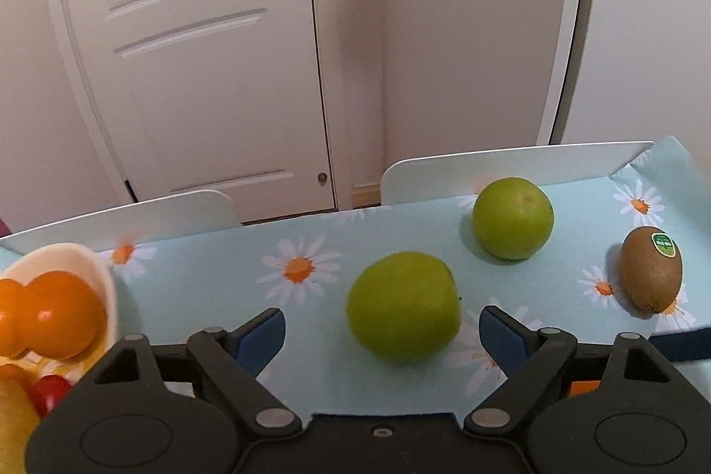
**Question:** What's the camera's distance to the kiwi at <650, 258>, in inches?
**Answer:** 7.3 inches

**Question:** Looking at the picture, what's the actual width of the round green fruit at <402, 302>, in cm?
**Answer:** 5.2 centimetres

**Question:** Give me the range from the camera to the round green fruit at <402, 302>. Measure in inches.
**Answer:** 6.1 inches

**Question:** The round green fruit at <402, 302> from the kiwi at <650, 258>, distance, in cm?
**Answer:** 16.3 centimetres

